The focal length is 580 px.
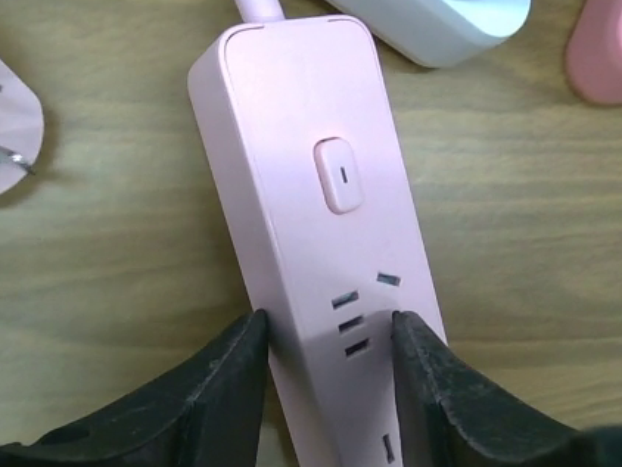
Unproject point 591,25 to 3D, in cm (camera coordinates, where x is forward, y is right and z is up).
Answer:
(17.7, 8.8, 6.5)

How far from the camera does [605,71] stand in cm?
17.3

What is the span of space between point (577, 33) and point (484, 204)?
6.3cm

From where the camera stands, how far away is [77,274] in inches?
6.08

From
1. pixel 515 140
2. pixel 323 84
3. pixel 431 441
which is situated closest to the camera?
pixel 431 441

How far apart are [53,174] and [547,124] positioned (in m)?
0.15

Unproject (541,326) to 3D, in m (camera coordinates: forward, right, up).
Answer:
(0.194, 0.080, -0.032)

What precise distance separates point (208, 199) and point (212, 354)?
0.196 feet

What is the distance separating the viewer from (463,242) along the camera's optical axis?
18.4 cm

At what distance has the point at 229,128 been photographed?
5.22 inches

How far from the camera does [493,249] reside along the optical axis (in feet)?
0.61

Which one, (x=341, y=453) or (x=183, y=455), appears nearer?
(x=183, y=455)

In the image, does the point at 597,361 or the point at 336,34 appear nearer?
the point at 336,34

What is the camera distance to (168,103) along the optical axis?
159mm

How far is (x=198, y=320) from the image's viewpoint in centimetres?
16.3

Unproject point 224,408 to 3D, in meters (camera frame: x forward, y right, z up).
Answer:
(0.101, -0.015, -0.031)

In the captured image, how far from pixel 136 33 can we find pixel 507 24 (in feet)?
0.32

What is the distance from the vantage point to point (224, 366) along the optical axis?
0.11m

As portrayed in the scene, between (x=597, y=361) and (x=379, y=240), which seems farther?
(x=597, y=361)

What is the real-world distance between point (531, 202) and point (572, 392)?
71 millimetres

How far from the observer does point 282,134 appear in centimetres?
13.4

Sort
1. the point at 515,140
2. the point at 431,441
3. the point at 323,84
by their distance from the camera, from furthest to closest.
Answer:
the point at 515,140
the point at 323,84
the point at 431,441

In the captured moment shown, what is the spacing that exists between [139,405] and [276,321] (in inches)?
2.24
